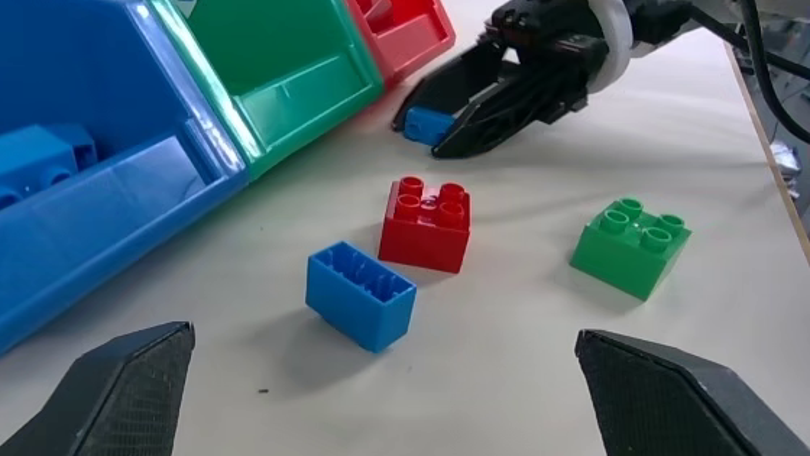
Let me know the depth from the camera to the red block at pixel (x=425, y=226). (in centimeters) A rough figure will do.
The depth is 20 centimeters.
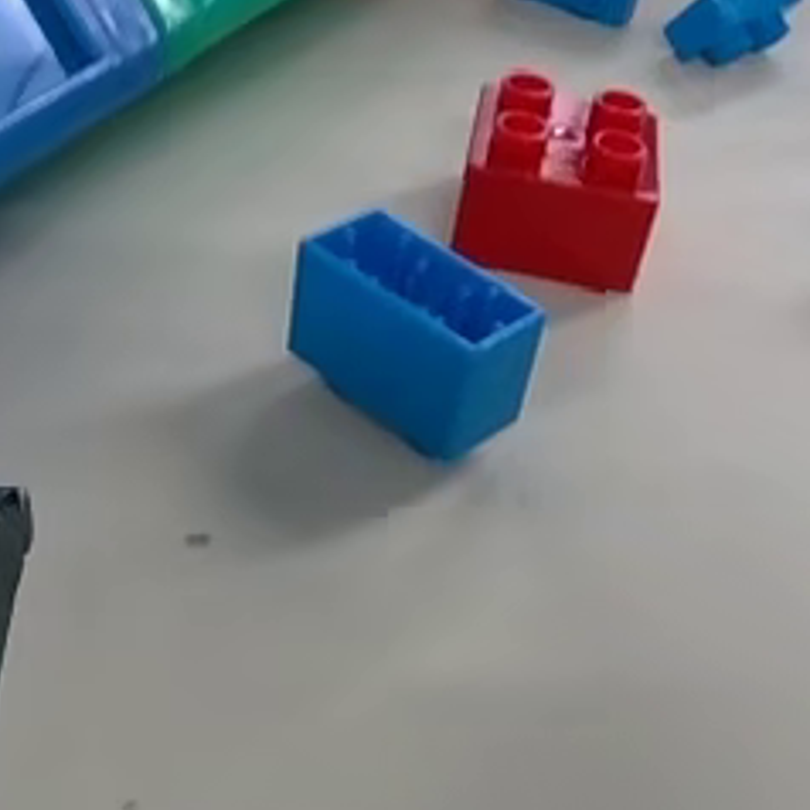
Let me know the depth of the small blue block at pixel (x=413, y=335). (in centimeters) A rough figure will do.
The depth is 17 centimeters.
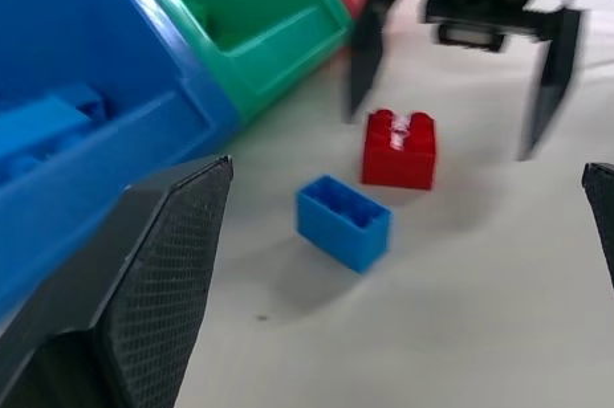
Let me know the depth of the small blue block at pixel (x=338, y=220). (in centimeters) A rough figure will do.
The depth is 17 centimeters.
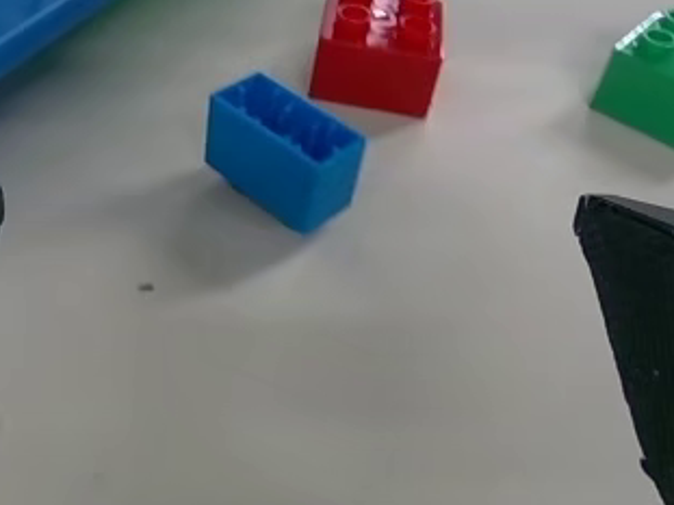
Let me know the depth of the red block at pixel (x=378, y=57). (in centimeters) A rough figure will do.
The depth is 21 centimeters.
